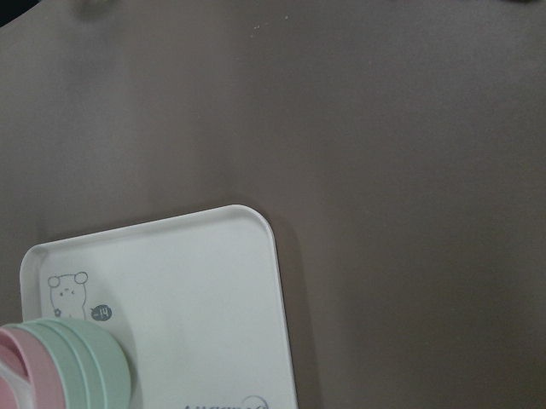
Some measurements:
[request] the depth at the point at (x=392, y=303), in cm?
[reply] Maybe 28.5 centimetres.
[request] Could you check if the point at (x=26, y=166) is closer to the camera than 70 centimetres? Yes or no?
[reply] yes
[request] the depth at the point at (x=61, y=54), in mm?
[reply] Roughly 436 millimetres from the viewpoint.
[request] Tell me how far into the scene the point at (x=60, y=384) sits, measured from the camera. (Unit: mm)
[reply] About 286 millimetres.
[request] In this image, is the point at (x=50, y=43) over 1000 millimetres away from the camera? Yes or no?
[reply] no
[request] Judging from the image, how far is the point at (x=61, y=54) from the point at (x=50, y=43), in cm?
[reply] Roughly 2.5 centimetres in a straight line.
